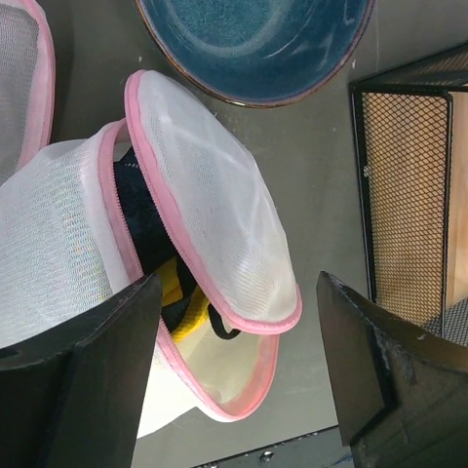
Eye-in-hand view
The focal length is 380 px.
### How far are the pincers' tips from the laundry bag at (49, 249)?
~3.1 inches.

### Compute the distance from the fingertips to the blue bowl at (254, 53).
~6.8 inches.

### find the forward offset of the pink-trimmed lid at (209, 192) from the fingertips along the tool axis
~1.4 inches.

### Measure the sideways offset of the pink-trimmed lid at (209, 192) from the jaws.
0.5 inches to the left.

